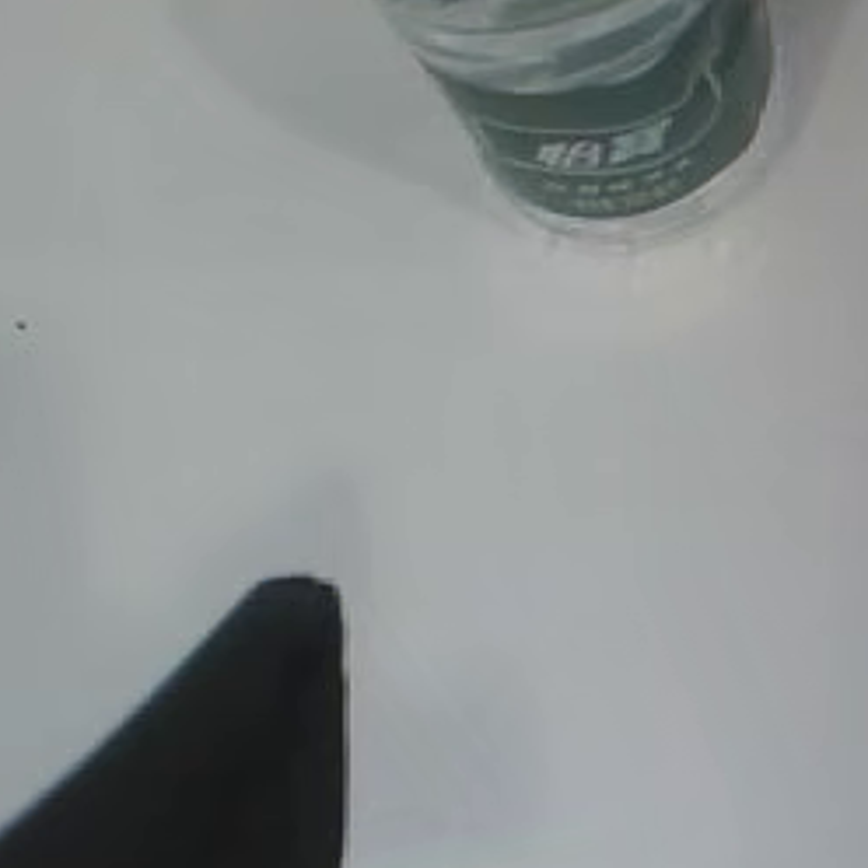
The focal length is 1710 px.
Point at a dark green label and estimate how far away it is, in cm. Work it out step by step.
Position in the image: (624, 148)
Opposite edges: (494, 170), (772, 39)
Apparent size = sqrt((772 - 494)^2 + (170 - 39)^2) = 307 px
True size: about 5.4 cm
Distance = focal length * true size / apparent size = 1710 * 5.4 / 307 = 30.1 cm
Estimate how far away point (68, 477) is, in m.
0.344
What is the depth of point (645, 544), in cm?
31.7
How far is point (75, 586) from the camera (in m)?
0.335
